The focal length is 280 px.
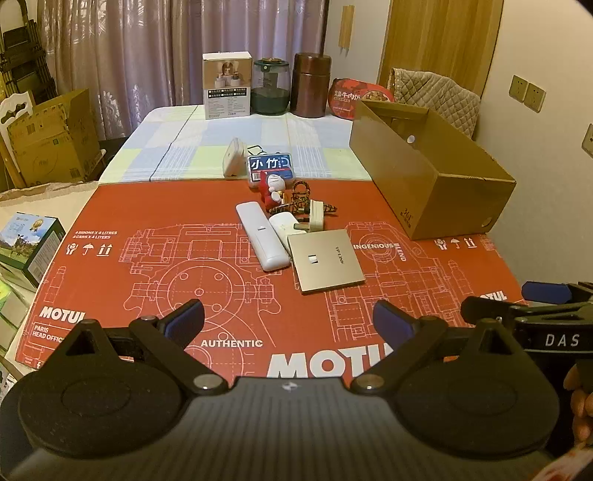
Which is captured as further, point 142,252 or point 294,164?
point 294,164

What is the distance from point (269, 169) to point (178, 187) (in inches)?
6.93

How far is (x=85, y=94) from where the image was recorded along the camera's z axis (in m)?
0.886

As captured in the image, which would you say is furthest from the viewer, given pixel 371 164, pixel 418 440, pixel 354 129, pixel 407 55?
pixel 407 55

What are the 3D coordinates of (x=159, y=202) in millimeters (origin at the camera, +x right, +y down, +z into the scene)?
(-232, -59, 452)

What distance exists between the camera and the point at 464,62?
74.4cm

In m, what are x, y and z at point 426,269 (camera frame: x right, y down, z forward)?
(0.206, 0.051, 0.386)

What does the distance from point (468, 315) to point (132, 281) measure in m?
0.379

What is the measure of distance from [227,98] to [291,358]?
0.683 meters

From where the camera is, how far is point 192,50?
1.252m

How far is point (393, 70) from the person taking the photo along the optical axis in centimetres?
75.0

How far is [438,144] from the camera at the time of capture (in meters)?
0.594

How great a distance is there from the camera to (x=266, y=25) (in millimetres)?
1216

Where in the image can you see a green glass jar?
[271,87]

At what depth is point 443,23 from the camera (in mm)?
636

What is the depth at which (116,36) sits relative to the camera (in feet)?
3.491

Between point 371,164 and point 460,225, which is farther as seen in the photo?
point 371,164

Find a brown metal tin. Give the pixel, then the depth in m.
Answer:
(310, 85), 0.709 m

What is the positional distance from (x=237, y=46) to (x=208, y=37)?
180 mm

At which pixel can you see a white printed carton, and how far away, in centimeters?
(227, 85), 66.4 centimeters
